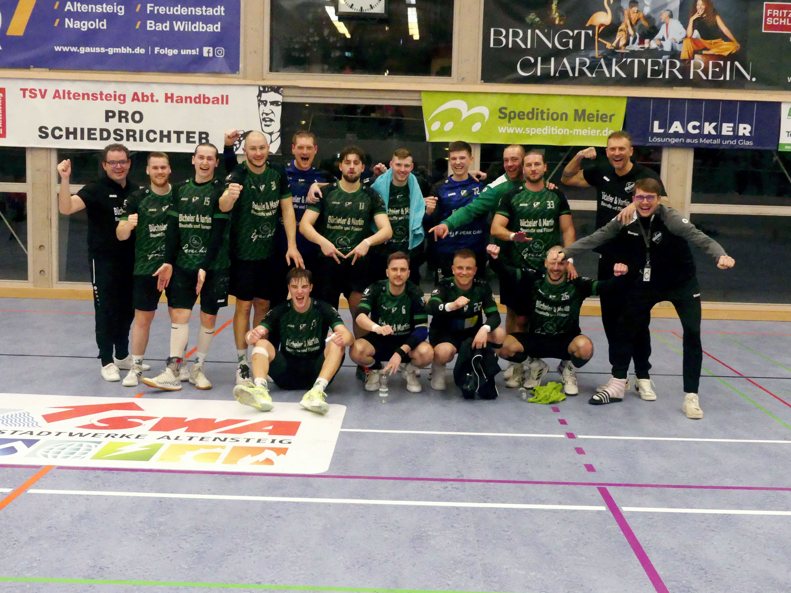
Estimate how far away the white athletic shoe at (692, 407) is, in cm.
677.6
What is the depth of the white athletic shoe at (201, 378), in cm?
735.0
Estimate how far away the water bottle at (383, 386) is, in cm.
696.1
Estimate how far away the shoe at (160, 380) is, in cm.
714.1
